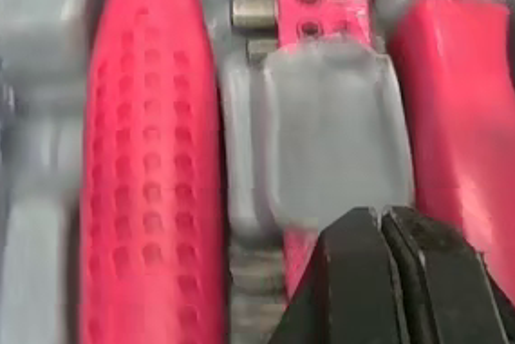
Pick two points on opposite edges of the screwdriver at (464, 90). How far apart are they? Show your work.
True span ≈ 1.7 cm
Edges: (405, 106), (512, 79)
Span in the image = √((512 − 405)² + (106 − 79)²) = 110 px
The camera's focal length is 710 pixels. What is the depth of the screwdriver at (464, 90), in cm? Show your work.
Depth = focal length × true span ÷ span in the image = 710 × 1.7 ÷ 110 = 11.0 cm
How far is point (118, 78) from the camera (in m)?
0.11
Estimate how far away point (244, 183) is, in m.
0.11
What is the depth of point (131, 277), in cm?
9.8
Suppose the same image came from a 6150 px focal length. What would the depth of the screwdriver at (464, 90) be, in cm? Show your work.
Depth = focal length × true span ÷ span in the image = 6150 × 1.7 ÷ 110 = 95.0 cm
